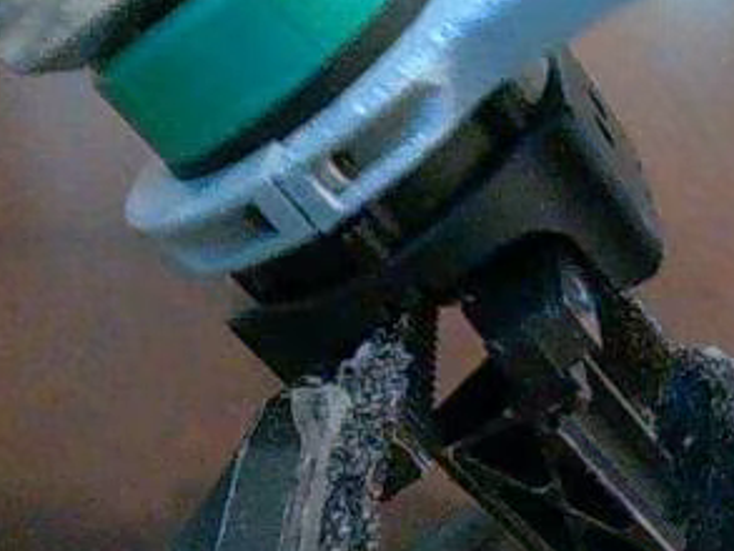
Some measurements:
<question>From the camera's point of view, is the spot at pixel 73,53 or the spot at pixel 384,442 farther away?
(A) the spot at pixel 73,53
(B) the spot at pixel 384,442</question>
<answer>A</answer>
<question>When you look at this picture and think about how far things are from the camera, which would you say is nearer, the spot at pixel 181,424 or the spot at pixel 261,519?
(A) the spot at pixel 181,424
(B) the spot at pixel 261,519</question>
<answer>B</answer>
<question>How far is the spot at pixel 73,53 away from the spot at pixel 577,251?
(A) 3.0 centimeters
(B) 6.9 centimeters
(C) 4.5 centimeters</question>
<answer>B</answer>
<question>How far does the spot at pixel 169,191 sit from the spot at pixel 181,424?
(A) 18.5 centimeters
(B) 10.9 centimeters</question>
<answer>B</answer>
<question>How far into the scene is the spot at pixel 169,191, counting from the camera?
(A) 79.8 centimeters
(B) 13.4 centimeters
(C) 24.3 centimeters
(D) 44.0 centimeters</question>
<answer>B</answer>
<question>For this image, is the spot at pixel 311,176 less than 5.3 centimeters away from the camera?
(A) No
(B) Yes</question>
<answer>A</answer>
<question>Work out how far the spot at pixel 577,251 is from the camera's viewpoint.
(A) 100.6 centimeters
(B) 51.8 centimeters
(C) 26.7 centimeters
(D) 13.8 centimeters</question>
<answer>D</answer>
